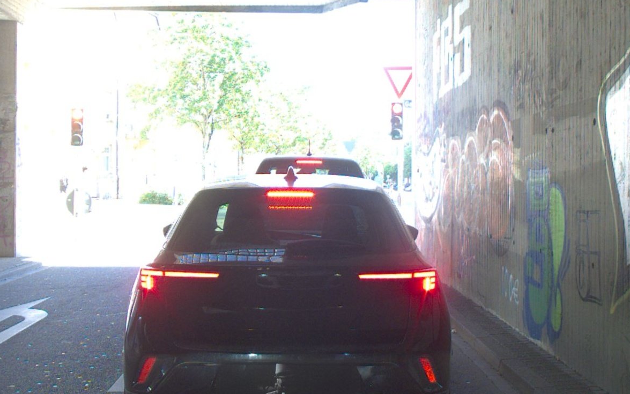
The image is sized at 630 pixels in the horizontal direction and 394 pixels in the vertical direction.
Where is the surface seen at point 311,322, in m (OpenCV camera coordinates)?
(-0.01, 0.57, 4.17)

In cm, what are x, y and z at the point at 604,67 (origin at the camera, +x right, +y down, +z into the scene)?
(209, -88, 618)

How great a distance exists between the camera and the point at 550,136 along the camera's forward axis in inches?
295

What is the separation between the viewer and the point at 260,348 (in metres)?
4.25

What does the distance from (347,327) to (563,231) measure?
332cm

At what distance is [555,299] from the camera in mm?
7357

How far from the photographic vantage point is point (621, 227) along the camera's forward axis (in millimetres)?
5892

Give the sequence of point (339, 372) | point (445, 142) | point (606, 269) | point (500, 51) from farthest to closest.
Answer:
point (445, 142), point (500, 51), point (606, 269), point (339, 372)

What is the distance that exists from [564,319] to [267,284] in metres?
3.70

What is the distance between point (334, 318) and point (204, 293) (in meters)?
0.66

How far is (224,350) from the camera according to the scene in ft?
13.9

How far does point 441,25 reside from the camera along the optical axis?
13.1 meters

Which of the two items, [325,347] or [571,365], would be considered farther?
[571,365]

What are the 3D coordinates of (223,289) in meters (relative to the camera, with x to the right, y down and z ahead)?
(-0.46, 0.44, 4.35)

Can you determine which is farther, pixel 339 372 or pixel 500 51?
pixel 500 51

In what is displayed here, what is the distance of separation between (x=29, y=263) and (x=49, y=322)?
5.77 meters

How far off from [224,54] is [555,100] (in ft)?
158

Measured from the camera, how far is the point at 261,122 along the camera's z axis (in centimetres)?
6065

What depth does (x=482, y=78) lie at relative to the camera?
1018 centimetres

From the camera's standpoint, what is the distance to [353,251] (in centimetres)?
442

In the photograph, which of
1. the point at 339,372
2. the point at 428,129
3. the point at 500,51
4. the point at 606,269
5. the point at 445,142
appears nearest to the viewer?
the point at 339,372

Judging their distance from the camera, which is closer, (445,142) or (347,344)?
(347,344)

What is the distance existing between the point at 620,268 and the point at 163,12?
1332 cm
